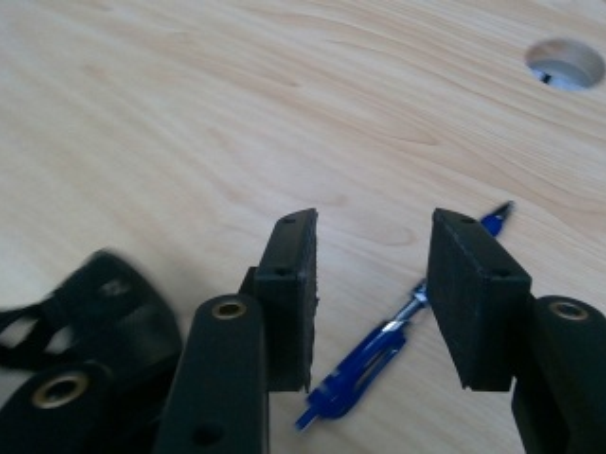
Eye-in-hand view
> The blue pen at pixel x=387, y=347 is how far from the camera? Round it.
17 centimeters
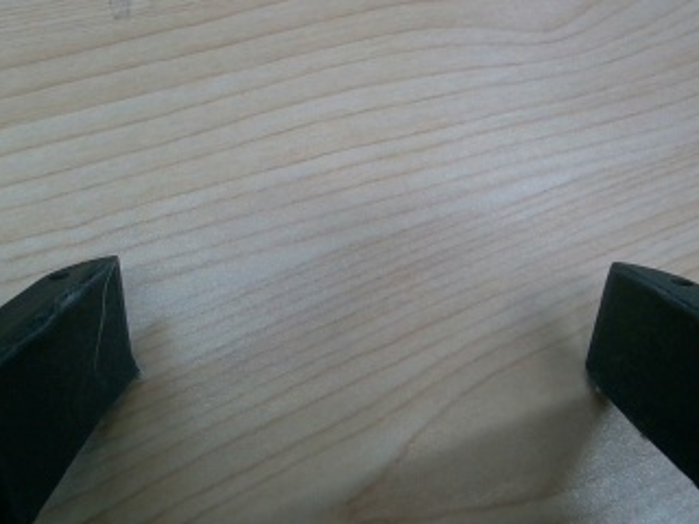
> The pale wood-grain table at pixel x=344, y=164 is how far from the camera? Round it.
12 centimeters
